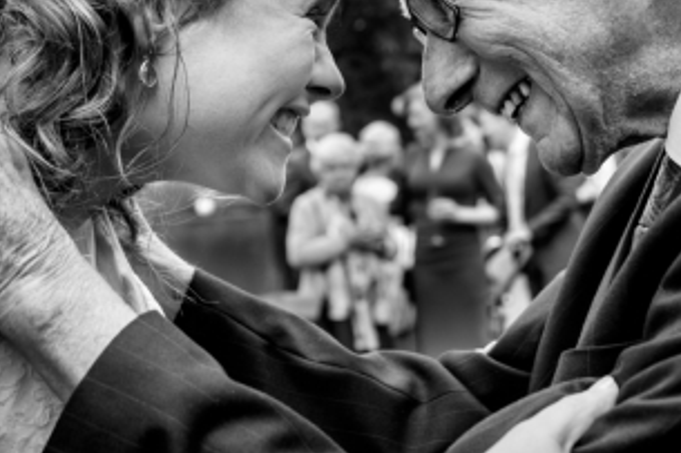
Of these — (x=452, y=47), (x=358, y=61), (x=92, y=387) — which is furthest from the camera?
(x=358, y=61)

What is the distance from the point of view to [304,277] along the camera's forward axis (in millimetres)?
10051

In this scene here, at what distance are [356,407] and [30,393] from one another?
86 cm

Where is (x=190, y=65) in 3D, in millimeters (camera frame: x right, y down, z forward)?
(-296, -318, 2413)

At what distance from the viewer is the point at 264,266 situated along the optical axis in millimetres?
11311

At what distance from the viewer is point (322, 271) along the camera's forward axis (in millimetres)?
10051

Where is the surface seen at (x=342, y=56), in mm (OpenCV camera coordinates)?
(25, -1756, 12702)

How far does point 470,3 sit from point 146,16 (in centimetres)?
69

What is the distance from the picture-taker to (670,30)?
2.53 metres

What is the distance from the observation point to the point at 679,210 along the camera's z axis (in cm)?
215

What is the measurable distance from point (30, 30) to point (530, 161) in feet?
22.9

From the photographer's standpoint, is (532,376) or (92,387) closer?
(92,387)

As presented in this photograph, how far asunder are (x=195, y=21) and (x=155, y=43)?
3.7 inches

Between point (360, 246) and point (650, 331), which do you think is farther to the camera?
point (360, 246)

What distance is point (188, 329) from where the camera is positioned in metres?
2.85

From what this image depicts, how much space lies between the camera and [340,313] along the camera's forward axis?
9894mm

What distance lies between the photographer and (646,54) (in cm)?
255

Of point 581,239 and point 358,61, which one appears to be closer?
point 581,239

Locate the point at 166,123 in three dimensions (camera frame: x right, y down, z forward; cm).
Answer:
(-35, -21, 244)

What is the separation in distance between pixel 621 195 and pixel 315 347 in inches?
30.7

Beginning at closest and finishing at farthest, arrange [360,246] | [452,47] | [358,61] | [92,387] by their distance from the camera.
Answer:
1. [92,387]
2. [452,47]
3. [360,246]
4. [358,61]

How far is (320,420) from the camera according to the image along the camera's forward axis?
9.16 ft

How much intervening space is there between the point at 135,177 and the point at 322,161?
750 centimetres
